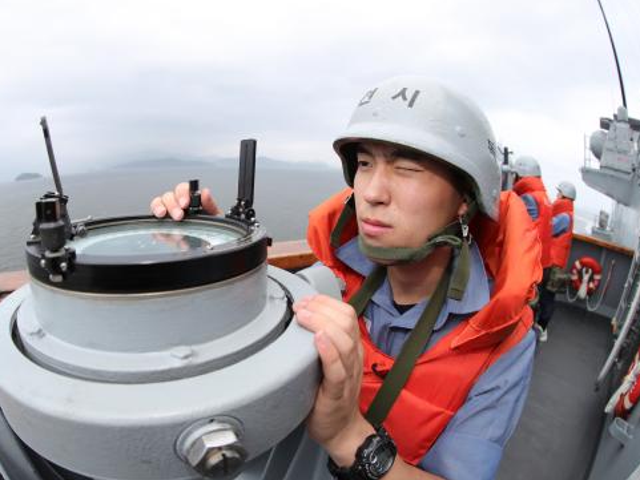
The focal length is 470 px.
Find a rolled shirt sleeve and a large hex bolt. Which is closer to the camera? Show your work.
Rolled shirt sleeve: at (484, 423), depth ≈ 58.5 cm
Large hex bolt: at (213, 448), depth ≈ 32.9 cm
Comparison: 32.9 < 58.5
Answer: large hex bolt
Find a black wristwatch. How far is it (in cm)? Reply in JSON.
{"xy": [367, 460], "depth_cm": 49.7}
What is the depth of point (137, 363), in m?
0.367
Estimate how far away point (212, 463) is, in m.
0.330
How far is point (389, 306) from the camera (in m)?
0.756
